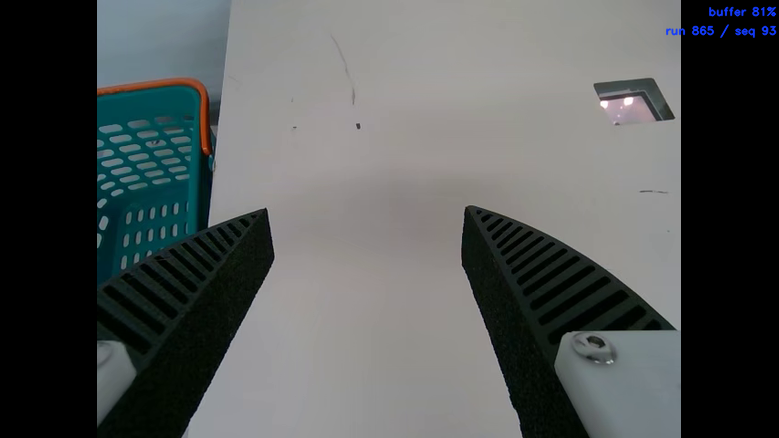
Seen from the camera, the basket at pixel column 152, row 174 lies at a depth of 50.9 centimeters.
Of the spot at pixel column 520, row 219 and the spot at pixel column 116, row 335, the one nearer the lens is the spot at pixel column 116, row 335.
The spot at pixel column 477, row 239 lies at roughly 11.6 centimeters from the camera.
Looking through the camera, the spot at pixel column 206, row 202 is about 33.1 centimeters away.
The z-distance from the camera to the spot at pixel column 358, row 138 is 31.9 centimeters.
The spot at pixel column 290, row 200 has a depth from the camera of 29.5 centimeters.
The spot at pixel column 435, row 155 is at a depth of 31.1 centimeters.
